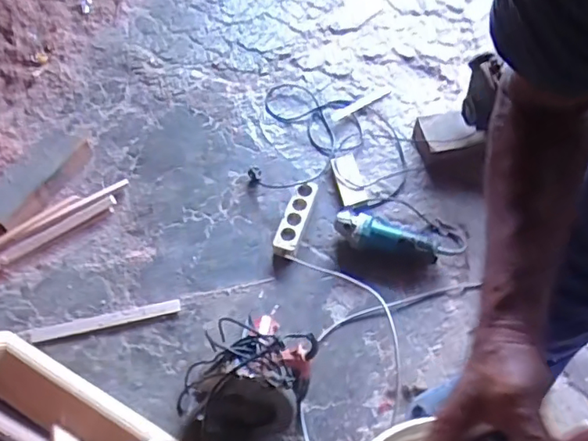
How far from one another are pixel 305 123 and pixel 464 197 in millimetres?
482

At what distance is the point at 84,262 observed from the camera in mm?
1364

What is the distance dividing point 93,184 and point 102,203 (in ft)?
0.216

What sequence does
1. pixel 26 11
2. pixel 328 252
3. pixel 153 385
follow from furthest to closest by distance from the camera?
1. pixel 26 11
2. pixel 328 252
3. pixel 153 385

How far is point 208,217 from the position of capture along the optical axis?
1.419 metres

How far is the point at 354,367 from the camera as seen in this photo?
1210mm

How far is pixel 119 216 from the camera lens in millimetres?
1425

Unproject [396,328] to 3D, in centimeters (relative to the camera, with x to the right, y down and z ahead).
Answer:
(22.8, 24.0, 125.2)

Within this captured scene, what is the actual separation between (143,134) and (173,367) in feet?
2.229

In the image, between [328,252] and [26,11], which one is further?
[26,11]

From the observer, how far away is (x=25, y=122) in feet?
5.243

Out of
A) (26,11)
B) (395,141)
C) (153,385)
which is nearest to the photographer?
(153,385)

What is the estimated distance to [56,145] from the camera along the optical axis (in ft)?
4.968

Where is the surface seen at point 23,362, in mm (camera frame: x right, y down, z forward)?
(-552, 289, 1143)

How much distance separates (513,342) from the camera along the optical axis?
374mm

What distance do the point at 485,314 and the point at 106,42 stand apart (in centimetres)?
168.3

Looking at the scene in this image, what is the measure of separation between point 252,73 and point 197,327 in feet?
2.711

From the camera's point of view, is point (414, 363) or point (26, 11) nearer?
point (414, 363)

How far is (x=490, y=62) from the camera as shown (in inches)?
50.99

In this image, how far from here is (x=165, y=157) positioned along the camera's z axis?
1525mm

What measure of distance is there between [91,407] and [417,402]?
65.3 cm

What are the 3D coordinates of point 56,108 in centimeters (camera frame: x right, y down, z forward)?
(-69.4, -32.8, 164.0)

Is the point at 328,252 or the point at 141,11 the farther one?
the point at 141,11
